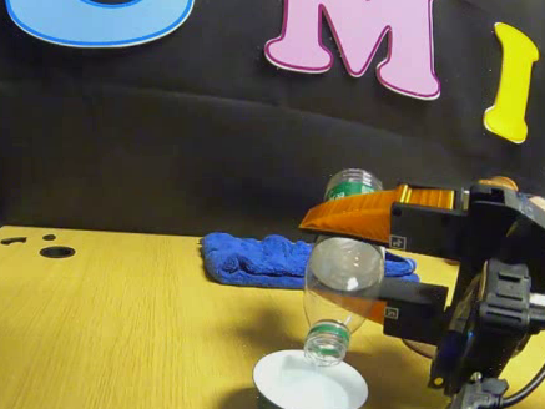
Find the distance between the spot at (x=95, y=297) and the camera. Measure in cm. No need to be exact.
44 centimeters.
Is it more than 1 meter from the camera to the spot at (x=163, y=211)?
No.
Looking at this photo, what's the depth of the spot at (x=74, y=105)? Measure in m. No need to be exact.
0.57 meters.
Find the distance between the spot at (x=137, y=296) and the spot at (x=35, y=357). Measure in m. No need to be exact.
0.19 meters.
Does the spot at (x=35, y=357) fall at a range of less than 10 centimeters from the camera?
No.
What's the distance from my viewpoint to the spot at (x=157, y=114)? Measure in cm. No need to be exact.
62 centimeters.
